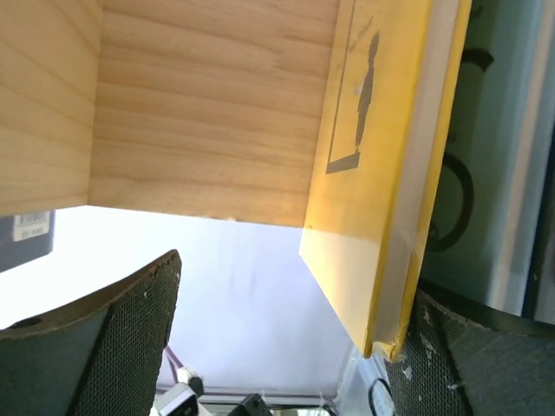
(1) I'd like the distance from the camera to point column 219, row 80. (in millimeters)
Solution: around 226 mm
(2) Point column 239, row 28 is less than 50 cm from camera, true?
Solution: yes
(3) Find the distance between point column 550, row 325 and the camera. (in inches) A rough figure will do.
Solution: around 3 in
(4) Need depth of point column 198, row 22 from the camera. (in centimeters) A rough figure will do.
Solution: around 22 cm
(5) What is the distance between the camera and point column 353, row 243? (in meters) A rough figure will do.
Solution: around 0.12 m
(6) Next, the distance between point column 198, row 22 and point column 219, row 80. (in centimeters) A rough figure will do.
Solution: around 4 cm
